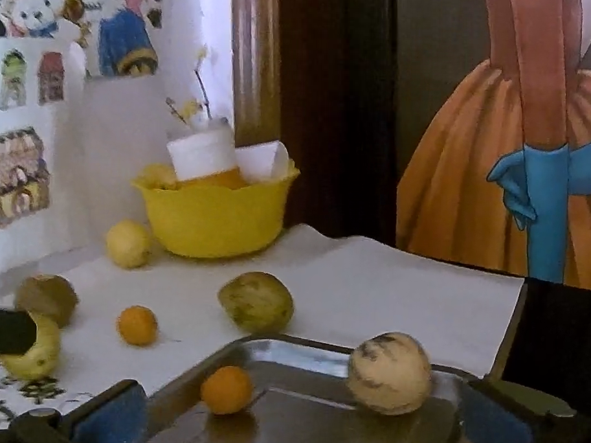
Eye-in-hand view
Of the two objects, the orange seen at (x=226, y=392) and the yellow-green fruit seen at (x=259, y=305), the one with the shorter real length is the orange.
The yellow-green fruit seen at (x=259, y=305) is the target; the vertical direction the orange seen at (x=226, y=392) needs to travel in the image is up.
